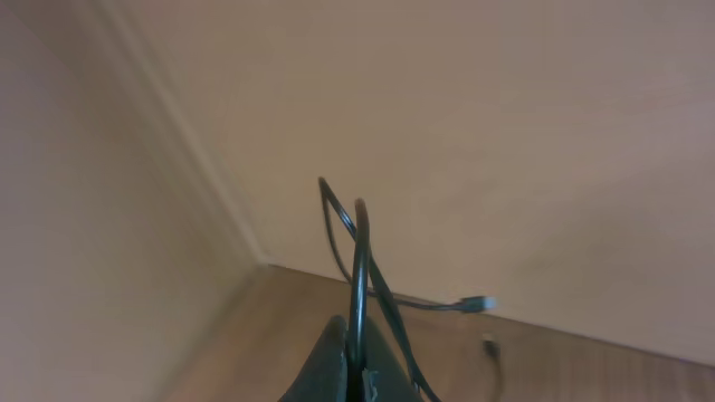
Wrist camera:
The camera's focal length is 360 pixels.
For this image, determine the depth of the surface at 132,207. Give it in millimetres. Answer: Around 487 millimetres.
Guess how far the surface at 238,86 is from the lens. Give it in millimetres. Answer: Looks like 429 millimetres.
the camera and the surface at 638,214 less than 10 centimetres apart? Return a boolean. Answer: false
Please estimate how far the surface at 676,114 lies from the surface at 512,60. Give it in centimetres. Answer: approx 12 centimetres
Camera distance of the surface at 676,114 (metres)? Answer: 0.26 metres, roughly.
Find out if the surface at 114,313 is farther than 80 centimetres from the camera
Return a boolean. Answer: false
